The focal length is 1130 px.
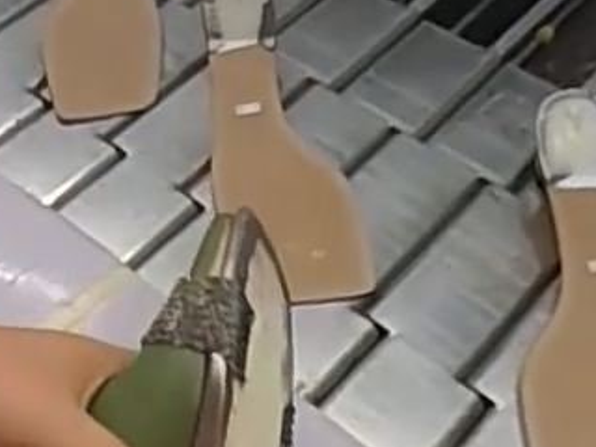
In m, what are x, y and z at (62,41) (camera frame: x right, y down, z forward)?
(-0.153, -0.118, 0.719)

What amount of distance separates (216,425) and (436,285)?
0.807 feet

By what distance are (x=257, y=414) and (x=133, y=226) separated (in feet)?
0.778

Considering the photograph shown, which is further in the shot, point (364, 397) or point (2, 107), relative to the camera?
point (2, 107)

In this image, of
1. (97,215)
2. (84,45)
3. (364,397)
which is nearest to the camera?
(364,397)

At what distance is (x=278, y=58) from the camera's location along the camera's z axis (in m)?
0.723

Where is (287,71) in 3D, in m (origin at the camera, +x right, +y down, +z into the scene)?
(-0.007, -0.098, 0.728)

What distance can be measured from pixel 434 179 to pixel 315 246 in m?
0.096

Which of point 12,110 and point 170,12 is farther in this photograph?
point 170,12

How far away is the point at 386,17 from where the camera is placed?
2.501 ft

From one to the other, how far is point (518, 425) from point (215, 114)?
25.0 centimetres

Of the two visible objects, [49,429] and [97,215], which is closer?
[49,429]

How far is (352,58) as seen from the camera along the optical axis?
2.407 ft

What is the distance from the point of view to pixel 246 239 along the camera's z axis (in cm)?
46.6

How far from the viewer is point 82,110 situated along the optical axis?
68.8cm

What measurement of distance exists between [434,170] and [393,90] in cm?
6.3

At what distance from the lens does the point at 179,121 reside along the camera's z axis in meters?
0.689

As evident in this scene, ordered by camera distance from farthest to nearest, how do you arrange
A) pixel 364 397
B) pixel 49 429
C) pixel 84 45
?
pixel 84 45
pixel 364 397
pixel 49 429

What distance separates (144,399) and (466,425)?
0.221 m

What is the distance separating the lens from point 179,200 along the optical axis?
0.664m

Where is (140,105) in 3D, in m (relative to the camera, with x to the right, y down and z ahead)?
(-0.098, -0.074, 0.698)

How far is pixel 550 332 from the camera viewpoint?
0.613m

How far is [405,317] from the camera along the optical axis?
622 millimetres
